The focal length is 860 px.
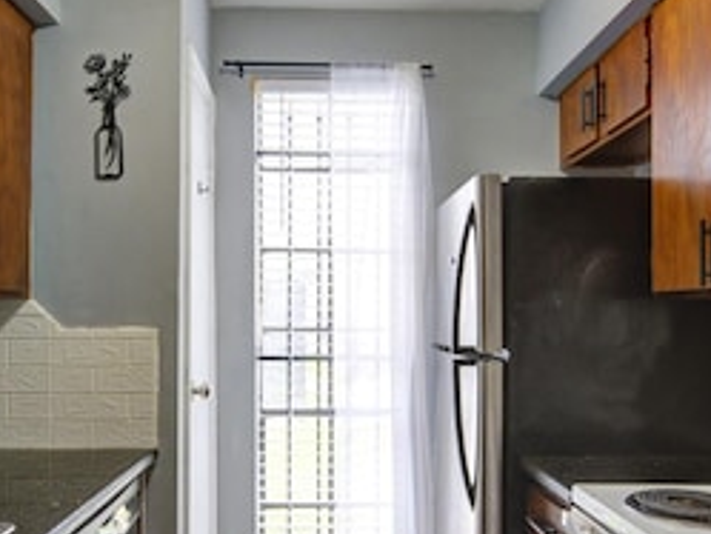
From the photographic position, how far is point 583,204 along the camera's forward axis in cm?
237

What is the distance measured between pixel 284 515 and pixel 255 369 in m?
0.58

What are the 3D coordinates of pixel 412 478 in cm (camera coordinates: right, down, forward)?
(21, 78, 311)

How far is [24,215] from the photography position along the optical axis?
2.42m

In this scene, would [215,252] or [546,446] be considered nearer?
[546,446]

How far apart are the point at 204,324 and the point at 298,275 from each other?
51 centimetres

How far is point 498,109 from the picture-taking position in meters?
3.34

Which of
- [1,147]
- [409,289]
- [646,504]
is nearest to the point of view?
[646,504]

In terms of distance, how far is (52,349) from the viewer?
2.44 m

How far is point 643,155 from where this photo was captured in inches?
120

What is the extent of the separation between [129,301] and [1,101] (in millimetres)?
635

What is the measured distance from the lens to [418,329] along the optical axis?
3151 millimetres

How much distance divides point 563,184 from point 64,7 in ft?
4.98

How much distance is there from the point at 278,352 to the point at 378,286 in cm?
47

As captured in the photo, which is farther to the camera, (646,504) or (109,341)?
(109,341)

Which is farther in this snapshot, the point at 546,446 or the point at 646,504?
the point at 546,446

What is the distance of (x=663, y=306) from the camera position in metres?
2.37

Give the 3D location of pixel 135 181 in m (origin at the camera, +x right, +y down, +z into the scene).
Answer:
(-0.64, -0.24, 2.47)

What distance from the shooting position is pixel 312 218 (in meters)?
3.28

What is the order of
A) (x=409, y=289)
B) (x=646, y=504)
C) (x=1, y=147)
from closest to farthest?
(x=646, y=504)
(x=1, y=147)
(x=409, y=289)

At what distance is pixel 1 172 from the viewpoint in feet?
7.42

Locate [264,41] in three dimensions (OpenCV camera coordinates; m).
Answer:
(-0.35, -0.84, 3.28)

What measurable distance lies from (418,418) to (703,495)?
1.45 metres
